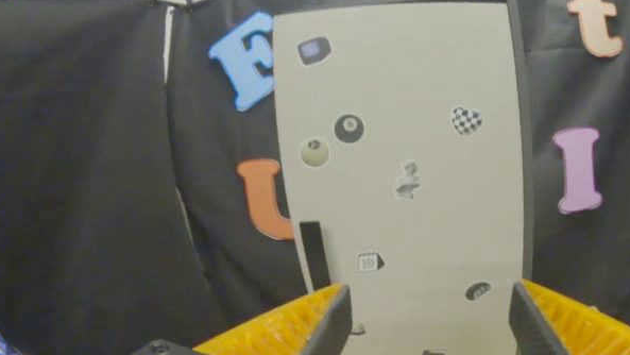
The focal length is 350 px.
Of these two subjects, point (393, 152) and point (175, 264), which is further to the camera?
point (175, 264)

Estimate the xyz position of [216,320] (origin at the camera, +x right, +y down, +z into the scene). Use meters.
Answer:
(-0.451, 0.658, 1.297)

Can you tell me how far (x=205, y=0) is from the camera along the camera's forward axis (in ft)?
4.029

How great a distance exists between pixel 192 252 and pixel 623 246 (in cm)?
159.4

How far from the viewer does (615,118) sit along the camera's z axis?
785 mm

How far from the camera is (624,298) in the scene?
0.862 metres

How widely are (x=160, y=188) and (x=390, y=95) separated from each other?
0.996m

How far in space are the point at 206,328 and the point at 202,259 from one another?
0.324 m

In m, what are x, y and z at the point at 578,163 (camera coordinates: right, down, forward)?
(0.816, -0.047, 0.865)

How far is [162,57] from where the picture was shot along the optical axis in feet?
3.976

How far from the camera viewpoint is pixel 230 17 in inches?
46.75

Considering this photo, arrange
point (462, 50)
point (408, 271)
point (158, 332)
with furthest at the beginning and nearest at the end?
1. point (158, 332)
2. point (408, 271)
3. point (462, 50)

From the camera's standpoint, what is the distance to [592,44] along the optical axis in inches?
30.39

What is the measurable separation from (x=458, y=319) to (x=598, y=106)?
0.886 metres

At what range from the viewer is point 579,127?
84.6 cm

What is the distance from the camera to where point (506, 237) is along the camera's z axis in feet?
1.612

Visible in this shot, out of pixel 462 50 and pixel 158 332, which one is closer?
pixel 462 50

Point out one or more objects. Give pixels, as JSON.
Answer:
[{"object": "shoe cabinet door", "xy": [403, 193]}, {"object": "black cloth wall", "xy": [52, 172]}]
